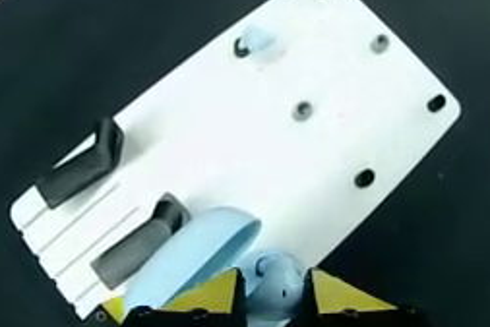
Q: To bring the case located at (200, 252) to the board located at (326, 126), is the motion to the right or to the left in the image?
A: Right.
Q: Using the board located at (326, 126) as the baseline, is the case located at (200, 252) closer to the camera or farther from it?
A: Closer.
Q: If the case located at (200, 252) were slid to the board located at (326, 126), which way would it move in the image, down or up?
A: Up.
